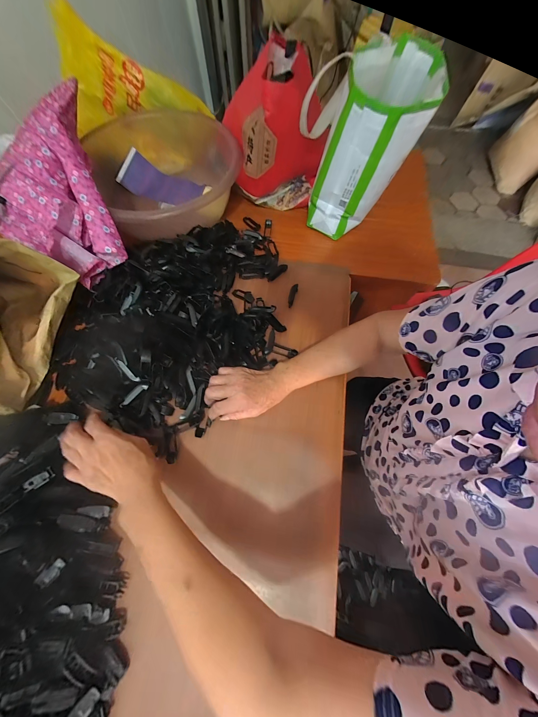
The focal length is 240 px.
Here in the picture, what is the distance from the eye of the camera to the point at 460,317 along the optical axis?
0.284m

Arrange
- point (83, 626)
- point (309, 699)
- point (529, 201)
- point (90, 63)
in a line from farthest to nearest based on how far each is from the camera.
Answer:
1. point (529, 201)
2. point (90, 63)
3. point (83, 626)
4. point (309, 699)

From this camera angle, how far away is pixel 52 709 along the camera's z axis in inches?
10.24

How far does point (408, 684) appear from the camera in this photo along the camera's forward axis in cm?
14.7

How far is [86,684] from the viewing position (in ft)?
0.907

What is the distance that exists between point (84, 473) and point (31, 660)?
19.8 cm

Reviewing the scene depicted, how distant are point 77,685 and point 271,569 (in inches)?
9.87

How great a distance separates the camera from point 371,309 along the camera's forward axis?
710 millimetres

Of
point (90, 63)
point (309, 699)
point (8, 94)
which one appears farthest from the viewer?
point (8, 94)

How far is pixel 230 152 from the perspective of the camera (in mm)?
552

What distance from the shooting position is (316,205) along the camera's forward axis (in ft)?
1.835

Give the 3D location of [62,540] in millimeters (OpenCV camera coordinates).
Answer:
(-279, 246, 318)

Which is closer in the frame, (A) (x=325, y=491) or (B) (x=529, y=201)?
(A) (x=325, y=491)

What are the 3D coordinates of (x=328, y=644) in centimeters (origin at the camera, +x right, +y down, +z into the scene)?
(5.0, 24.2, 19.9)

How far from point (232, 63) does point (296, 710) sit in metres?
2.099

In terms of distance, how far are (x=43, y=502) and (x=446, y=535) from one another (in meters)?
0.508

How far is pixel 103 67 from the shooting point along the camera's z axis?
54.7cm

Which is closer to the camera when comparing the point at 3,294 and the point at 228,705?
the point at 228,705

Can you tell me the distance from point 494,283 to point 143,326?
47.3 cm

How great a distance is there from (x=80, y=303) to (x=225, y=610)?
55.4 centimetres

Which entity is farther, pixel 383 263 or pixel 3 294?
pixel 383 263

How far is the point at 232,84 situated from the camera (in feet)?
4.457

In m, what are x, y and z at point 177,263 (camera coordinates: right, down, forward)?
(-0.180, -0.188, 0.466)
